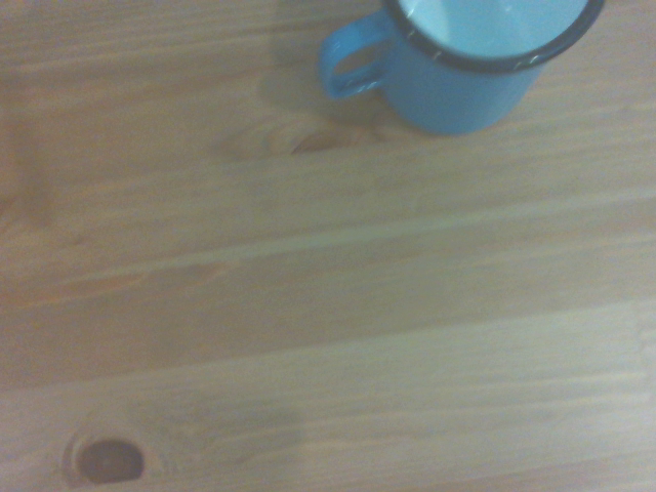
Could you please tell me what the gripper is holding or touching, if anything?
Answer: No gripper is visible, and nothing appears to be held or touched.
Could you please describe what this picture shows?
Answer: A blue mug with a dark rim sits on a light wooden surface, partly cut off by the top edge of the picture.
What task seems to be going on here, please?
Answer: Unclear; possibly approaching a mug.
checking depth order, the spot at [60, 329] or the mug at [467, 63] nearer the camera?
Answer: mug at [467, 63]
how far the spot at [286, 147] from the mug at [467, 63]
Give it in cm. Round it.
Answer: 11
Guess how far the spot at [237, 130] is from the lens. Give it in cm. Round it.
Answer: 31
